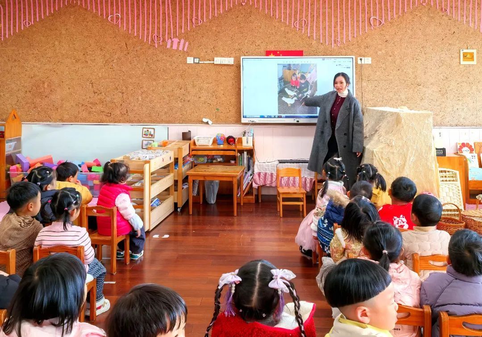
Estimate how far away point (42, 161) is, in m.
6.63
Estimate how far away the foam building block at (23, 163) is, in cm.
645.7
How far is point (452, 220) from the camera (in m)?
3.51
